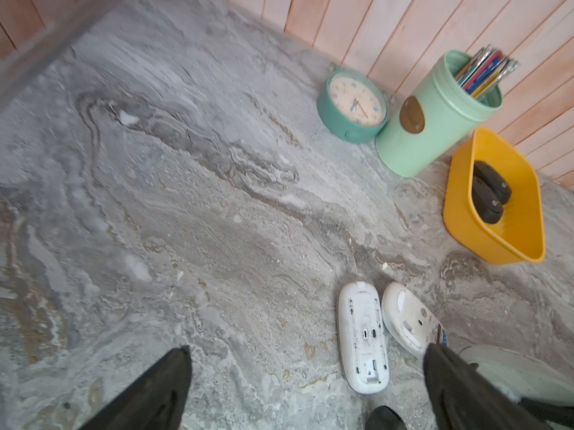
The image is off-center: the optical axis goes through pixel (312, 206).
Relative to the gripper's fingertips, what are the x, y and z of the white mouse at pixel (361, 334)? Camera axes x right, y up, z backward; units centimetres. (6.1, -7.6, -18.3)
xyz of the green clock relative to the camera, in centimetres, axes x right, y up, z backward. (7.3, 16.9, -40.7)
